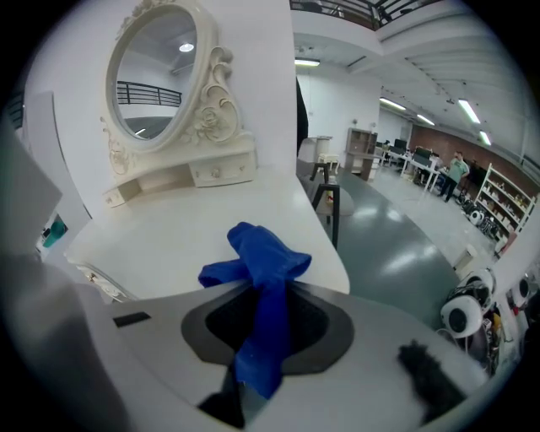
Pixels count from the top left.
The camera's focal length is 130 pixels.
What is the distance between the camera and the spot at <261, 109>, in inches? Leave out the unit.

13.2

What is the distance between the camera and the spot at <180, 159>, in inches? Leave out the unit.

11.0

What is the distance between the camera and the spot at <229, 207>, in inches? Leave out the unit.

9.6

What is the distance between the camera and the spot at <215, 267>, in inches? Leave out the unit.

4.5

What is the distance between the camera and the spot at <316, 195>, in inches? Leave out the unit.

27.2

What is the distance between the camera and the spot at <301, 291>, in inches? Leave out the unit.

3.2

